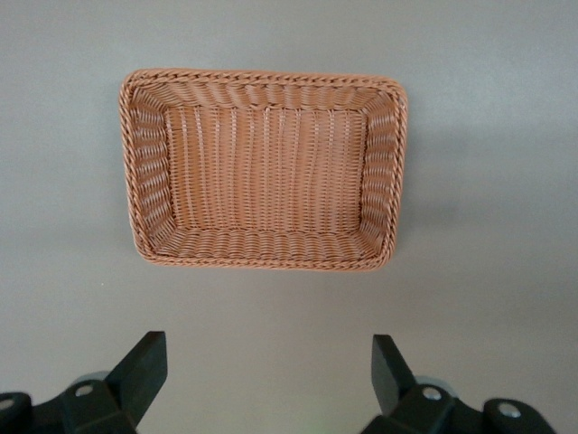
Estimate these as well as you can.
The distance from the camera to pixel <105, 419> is 3 inches.
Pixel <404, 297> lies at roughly 22 inches from the camera.
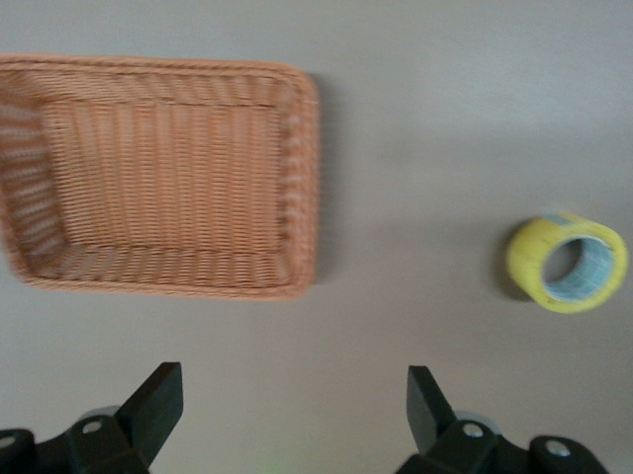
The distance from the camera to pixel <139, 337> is 21 inches.
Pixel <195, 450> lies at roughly 23 inches from the camera.
